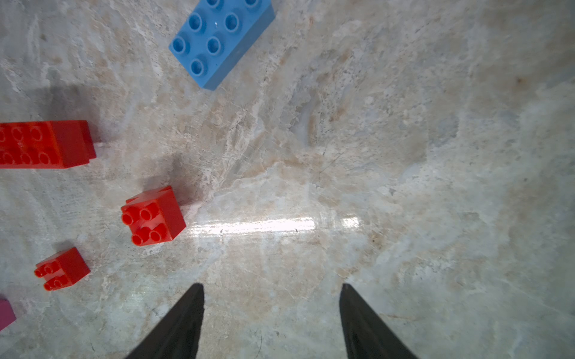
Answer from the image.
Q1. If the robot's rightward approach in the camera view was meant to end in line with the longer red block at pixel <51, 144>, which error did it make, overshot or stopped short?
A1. overshot

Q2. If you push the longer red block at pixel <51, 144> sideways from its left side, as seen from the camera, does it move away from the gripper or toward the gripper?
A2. toward the gripper

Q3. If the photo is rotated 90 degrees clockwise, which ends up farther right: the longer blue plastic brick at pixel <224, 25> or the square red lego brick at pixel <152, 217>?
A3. the longer blue plastic brick

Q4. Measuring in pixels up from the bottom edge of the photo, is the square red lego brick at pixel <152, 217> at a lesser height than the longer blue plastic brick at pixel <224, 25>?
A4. yes

